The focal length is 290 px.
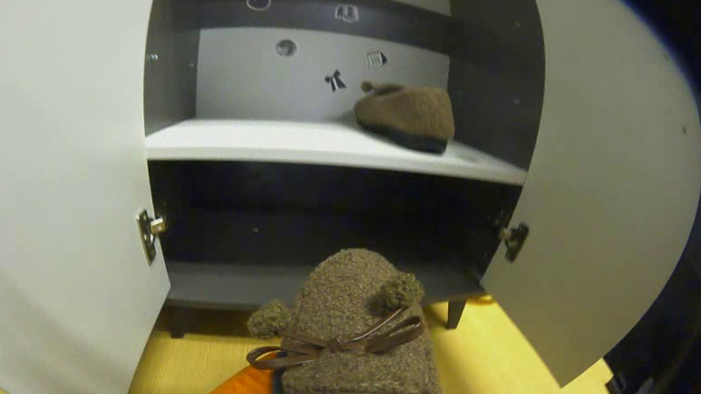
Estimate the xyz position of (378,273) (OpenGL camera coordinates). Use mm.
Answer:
(19, -53, -174)

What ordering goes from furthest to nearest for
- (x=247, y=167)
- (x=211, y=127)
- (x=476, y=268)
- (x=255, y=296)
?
1. (x=247, y=167)
2. (x=476, y=268)
3. (x=211, y=127)
4. (x=255, y=296)

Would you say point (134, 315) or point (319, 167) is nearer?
point (134, 315)

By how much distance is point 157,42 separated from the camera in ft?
0.769

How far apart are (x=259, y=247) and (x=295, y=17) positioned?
1.524 feet

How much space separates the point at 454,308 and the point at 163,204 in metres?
0.487

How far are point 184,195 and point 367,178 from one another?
0.343m

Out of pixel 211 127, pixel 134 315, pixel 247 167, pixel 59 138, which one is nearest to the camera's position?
pixel 59 138

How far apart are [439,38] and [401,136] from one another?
0.369m

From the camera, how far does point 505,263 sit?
36.1cm

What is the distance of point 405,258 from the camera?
17.66 inches

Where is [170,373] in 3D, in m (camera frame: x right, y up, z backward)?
(-0.237, -0.282, -0.270)

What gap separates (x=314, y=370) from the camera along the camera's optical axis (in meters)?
0.096

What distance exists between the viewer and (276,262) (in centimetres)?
38.7

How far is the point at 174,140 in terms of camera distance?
25.7cm

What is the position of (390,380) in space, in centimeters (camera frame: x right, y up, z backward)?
(2.1, -8.1, -9.3)

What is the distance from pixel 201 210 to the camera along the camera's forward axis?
0.492 meters

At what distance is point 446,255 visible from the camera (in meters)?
0.473

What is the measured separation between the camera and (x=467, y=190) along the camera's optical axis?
1.587 ft

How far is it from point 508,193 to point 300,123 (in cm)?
35.1

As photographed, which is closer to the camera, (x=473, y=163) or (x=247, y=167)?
(x=473, y=163)

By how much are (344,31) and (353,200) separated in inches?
14.88
